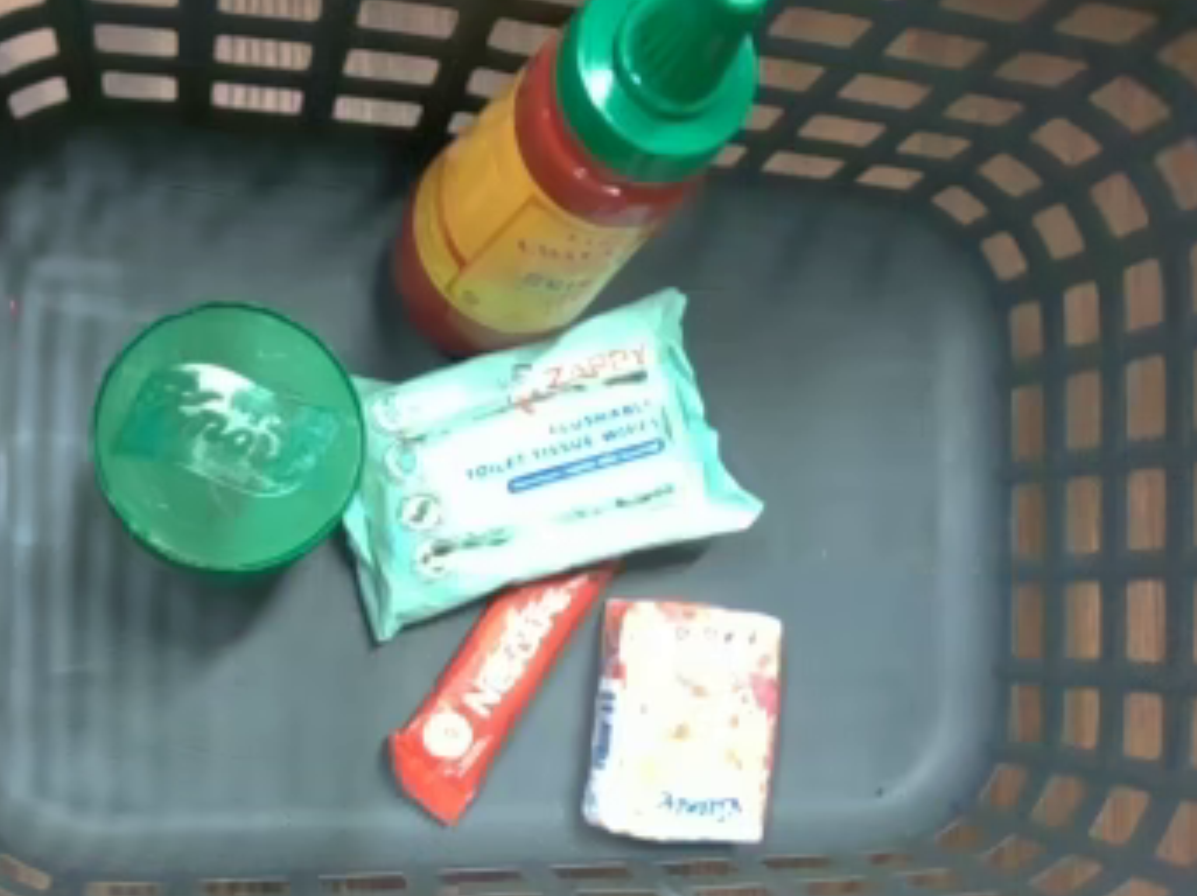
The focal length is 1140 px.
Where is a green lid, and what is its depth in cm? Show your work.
Location: (656, 47)
Edge pixels: (558, 70), (754, 70)
Size in pixels = 754 - 558 = 196 px
Actual size ≈ 3.9 cm
Distance = focal length · actual size / size in pixels = 1140 · 3.9 / 196 = 22.7 cm
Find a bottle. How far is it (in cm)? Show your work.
Location: (579, 162)
Edge pixels: (520, 79), (669, 212)
Size in pixels = √((669 - 520)² + (212 - 79)²) = 200 px
Actual size ≈ 4.3 cm
Distance = focal length · actual size / size in pixels = 1140 · 4.3 / 200 = 24.5 cm
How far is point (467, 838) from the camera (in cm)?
36.4
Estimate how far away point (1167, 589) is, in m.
0.348
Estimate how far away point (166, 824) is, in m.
0.346
